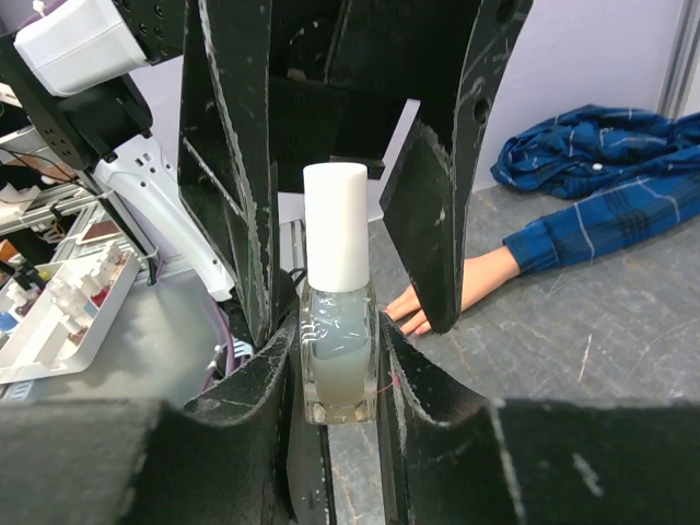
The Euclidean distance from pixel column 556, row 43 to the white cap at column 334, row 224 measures 30.4 inches.
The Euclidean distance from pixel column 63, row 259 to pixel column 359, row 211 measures 41.7 inches.
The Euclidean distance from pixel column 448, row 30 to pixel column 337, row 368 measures 4.9 inches.
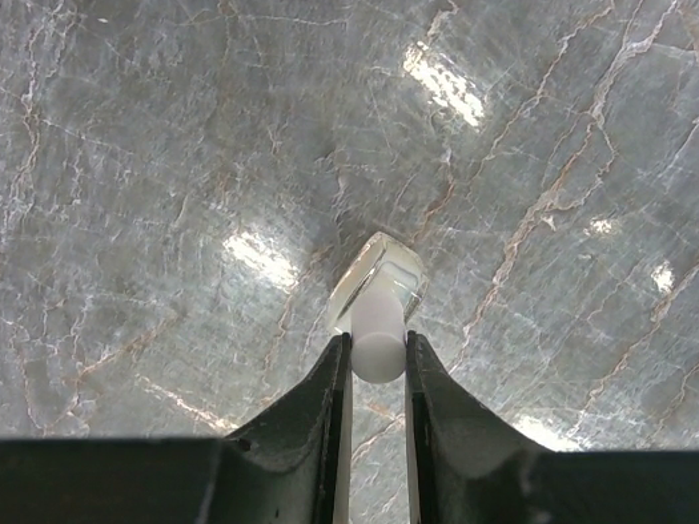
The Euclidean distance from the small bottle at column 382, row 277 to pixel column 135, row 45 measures 4.3 inches.
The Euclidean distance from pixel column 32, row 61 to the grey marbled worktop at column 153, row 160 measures 1.8 inches.
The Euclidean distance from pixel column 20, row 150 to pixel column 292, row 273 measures 3.9 inches.
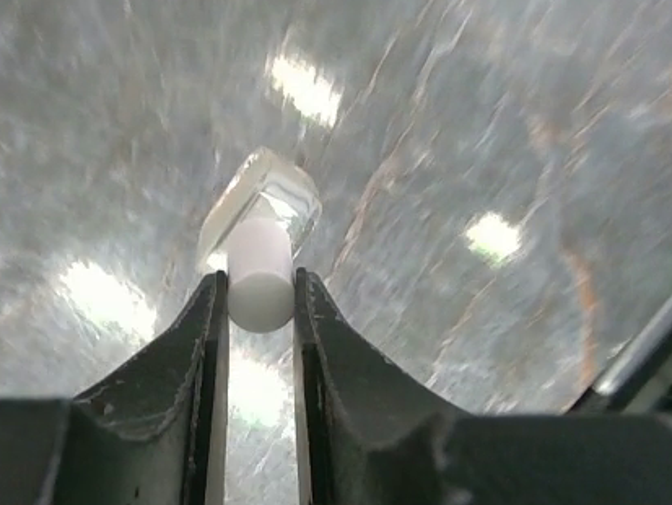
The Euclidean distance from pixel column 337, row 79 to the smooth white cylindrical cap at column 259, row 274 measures 6.1 inches.
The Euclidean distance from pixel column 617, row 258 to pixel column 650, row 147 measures 2.2 inches.
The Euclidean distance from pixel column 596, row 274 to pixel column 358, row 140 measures 5.4 inches.
